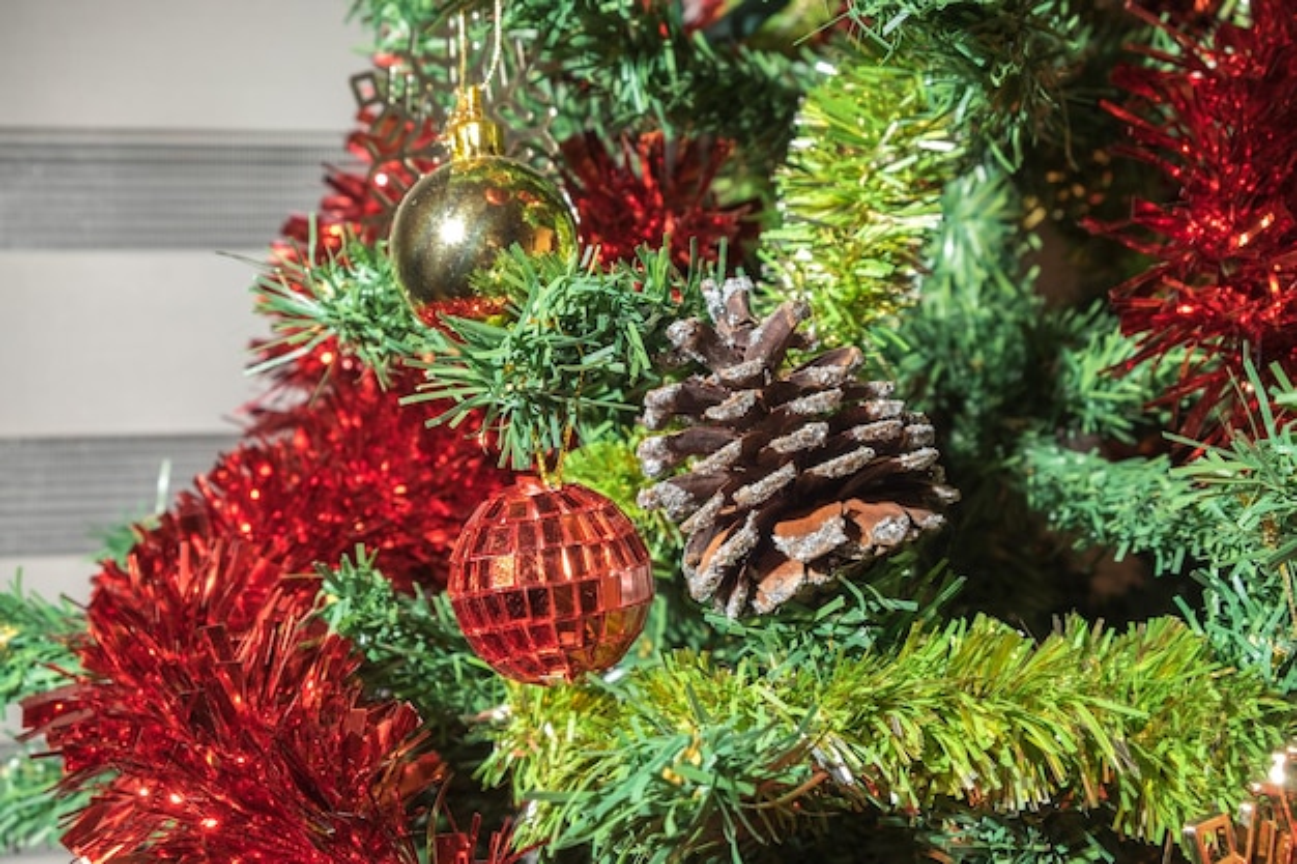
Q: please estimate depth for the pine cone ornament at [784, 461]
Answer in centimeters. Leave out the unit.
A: 56
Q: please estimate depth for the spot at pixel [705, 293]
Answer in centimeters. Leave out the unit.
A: 58
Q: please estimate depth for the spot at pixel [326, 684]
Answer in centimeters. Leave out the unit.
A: 61
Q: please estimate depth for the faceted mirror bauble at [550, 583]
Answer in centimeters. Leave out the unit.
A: 57
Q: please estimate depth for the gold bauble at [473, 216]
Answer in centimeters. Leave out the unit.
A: 60
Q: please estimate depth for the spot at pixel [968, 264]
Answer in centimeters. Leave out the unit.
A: 77
